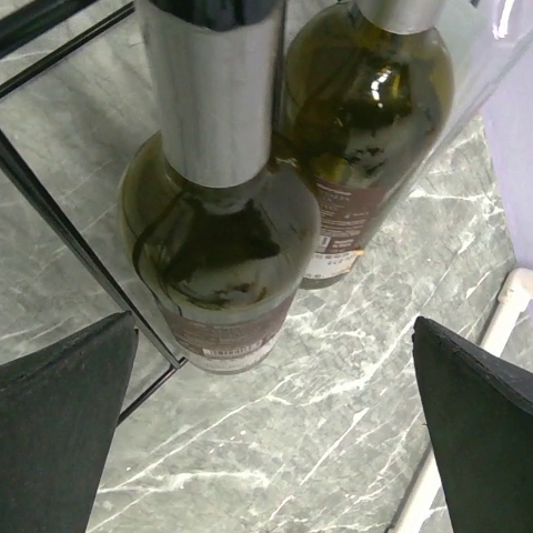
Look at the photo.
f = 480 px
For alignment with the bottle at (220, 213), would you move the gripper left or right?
left
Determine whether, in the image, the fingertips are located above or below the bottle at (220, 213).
below
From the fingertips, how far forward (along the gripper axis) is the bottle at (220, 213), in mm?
24 millimeters
